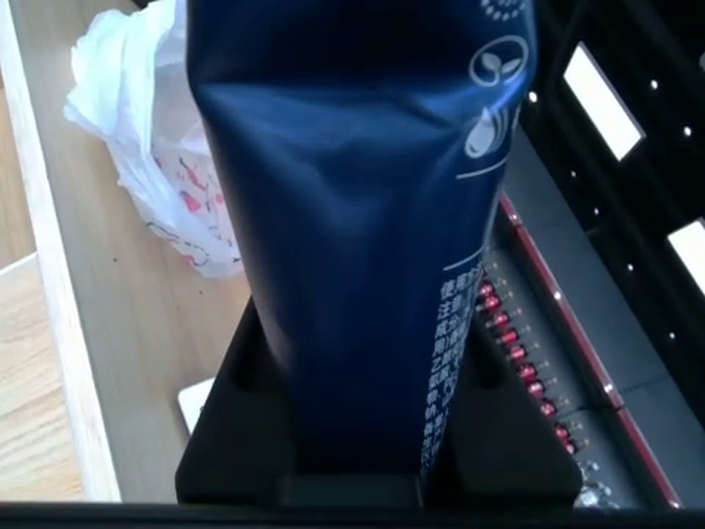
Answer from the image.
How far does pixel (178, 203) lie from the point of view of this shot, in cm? about 35.2 centimeters
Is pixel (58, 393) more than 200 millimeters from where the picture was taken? yes
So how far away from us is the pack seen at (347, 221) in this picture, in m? about 0.049 meters
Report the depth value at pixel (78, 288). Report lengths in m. about 0.294 meters
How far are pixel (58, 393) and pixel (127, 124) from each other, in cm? about 18.7 centimeters
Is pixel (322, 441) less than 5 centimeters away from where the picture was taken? no
